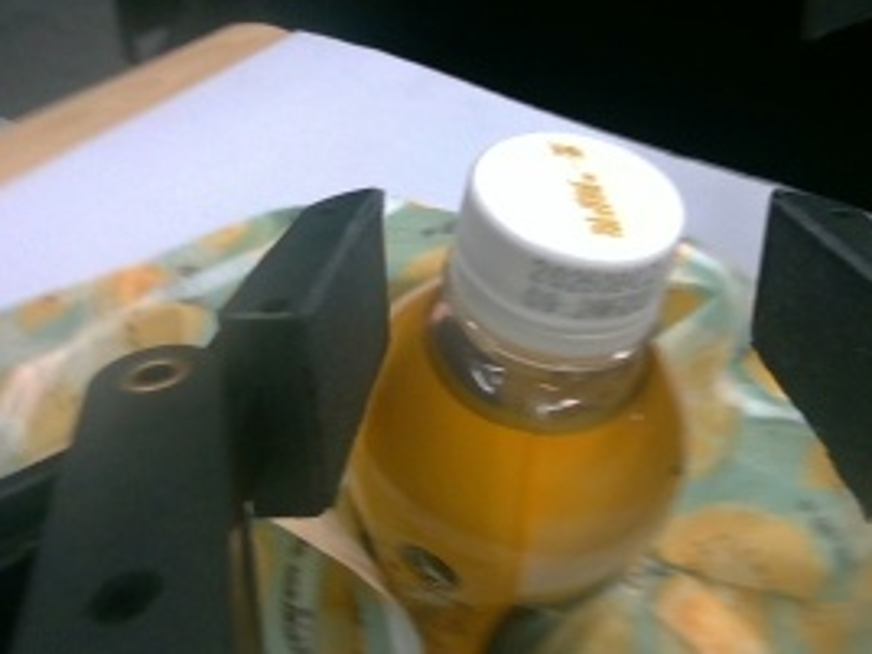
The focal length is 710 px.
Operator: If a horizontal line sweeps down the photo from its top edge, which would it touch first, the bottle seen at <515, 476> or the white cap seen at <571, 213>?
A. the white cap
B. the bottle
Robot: A.
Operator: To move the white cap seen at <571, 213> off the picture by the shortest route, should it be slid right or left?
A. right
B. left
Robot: A.
